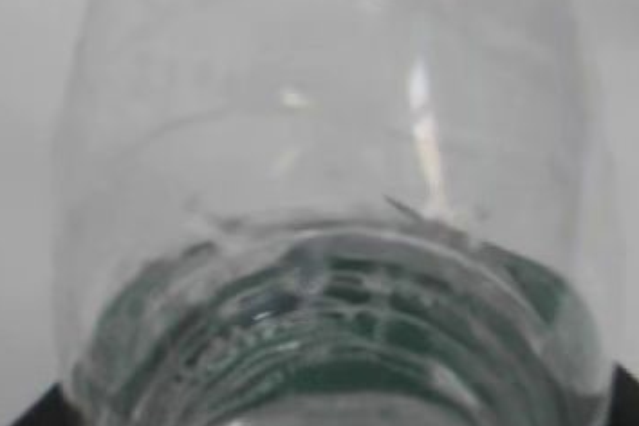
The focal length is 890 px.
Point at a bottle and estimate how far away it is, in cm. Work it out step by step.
Pixel: (237, 185)
Edge pixels: (58, 180), (605, 180)
Apparent size = 605 - 58 = 547 px
True size ≈ 18.0 cm
Depth = focal length · true size / apparent size = 890 · 18.0 / 547 = 29.3 cm
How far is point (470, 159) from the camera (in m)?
0.29
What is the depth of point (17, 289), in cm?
25.4
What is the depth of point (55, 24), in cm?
40.9
